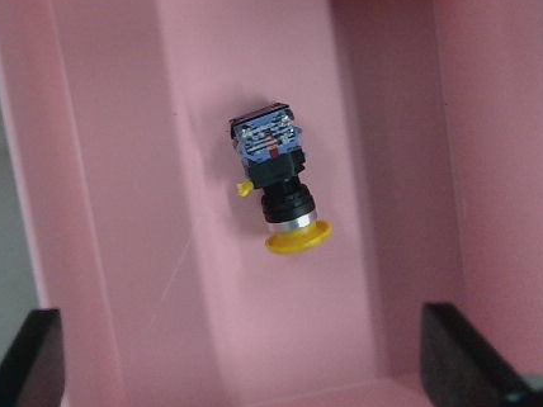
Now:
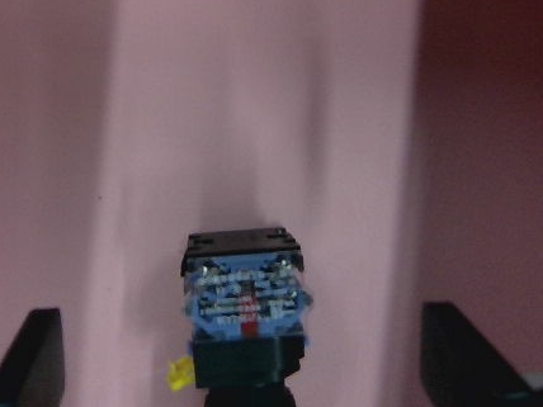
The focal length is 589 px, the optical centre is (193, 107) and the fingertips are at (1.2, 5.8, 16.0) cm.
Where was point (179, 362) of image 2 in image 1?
[242, 184]
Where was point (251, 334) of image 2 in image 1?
[275, 154]
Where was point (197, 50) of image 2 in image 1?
[207, 20]
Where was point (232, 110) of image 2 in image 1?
[235, 48]
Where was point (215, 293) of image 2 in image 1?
[252, 140]
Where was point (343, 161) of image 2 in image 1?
[302, 58]
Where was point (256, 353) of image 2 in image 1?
[280, 163]
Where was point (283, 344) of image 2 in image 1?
[293, 155]
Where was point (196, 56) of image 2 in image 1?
[207, 23]
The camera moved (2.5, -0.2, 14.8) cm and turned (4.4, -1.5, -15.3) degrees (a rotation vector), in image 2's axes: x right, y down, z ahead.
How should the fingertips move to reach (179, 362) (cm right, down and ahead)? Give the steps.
Match in image 1: (242, 184)
Lens distortion: small
Without the rotation = (242, 184) rotated by (-4.4, 1.5, 15.3) degrees = (230, 243)
Parallax in y = 243 - 362 = -119 px
Pixels from centre = 243 - 107 = 136 px
Depth = (focal length · move down - pixels from centre · move ahead) / parallax = (589 · (-0.2) - 136 · 14.8) / (-119) = (-117.8 - 2012.8) / (-119) = -2130.6 / (-119) = 17.9 cm
Right of the camera = (x - centre x) · depth / focal length = (179 - 193) · 17.9 / 589 = -0.4 cm
Down from the camera = (y - centre y) · depth / focal length = (362 - 107) · 17.9 / 589 = 7.7 cm
From the fingertips = (right, down, depth) - fingertips = (-0.4, 7.7, 17.9) - (1.2, 5.8, 16.0) = (-1.6, 1.9, 1.9) cm
Between the fingers? no
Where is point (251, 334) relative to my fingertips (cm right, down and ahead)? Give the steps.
Match in image 1: (275, 154)
Lens distortion: small
Without the rotation = (275, 154) rotated by (-4.4, 1.5, 15.3) degrees = (270, 222)
Parallax in y = 222 - 334 = -112 px
Pixels from centre = 222 - 107 = 115 px
Depth = (focal length · move down - pixels from centre · move ahead) / parallax = (589 · (-0.2) - 115 · 14.8) / (-112) = (-117.8 - 1702) / (-112) = -1819.8 / (-112) = 16.2 cm
Right of the camera = (x - centre x) · depth / focal length = (251 - 193) · 16.2 / 589 = 1.6 cm
Down from the camera = (y - centre y) · depth / focal length = (334 - 107) · 16.2 / 589 = 6.2 cm
From the fingertips = (right, down, depth) - fingertips = (1.6, 6.2, 16.2) - (1.2, 5.8, 16.0) = (0.4, 0.4, 0.2) cm
Between the fingers? yes
